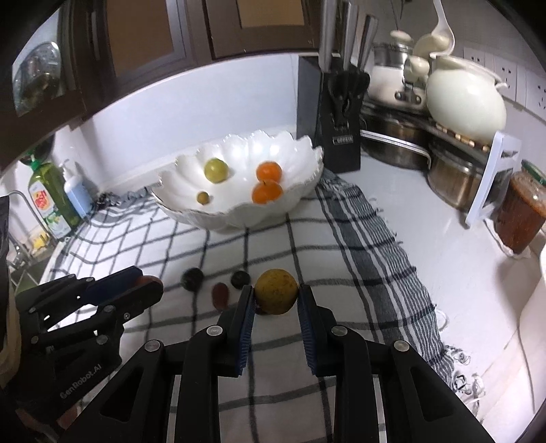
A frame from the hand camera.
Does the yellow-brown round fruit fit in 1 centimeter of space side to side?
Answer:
no
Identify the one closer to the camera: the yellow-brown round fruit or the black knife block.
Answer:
yellow-brown round fruit
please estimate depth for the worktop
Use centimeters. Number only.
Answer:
28
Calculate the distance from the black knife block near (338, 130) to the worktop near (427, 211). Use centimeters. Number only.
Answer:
21
